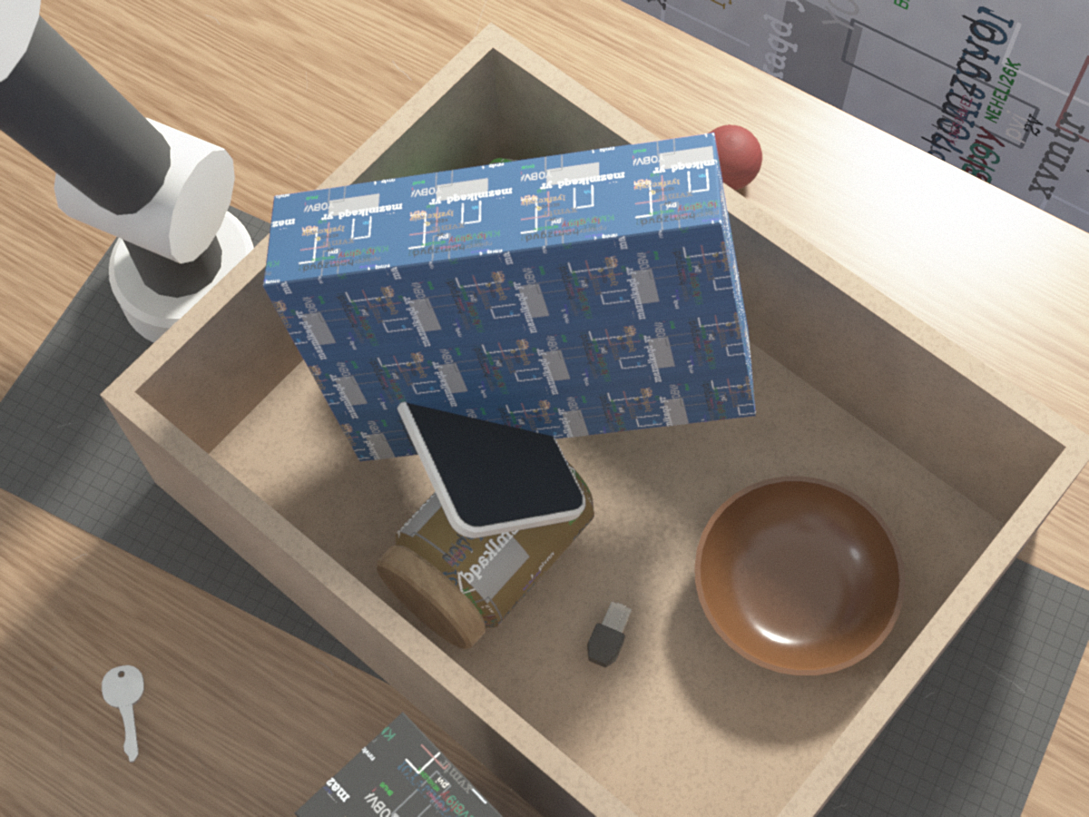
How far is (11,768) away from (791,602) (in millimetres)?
428

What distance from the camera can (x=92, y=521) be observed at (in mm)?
935

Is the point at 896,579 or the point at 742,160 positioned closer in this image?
the point at 896,579

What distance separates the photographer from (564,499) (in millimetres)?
839

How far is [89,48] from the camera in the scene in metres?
1.072

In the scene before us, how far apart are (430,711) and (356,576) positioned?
9.5cm

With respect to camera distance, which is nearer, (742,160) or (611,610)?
(611,610)

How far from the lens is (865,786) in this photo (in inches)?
34.11

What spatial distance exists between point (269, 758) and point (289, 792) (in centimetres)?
2.2

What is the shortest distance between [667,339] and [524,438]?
0.342 ft

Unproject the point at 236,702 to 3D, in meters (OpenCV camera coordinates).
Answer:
(-0.166, 0.158, 0.892)

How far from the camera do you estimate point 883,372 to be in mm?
887

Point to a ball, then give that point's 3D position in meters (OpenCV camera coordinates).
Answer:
(737,155), at (0.115, -0.151, 0.985)

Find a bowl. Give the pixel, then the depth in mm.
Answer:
[799,575], 907 mm

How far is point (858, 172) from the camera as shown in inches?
40.27

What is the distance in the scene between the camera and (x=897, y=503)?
928 millimetres

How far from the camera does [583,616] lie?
90.4cm

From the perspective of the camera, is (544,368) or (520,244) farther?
(544,368)

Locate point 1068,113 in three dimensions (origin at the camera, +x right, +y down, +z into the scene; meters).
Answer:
(0.394, -0.222, 1.243)
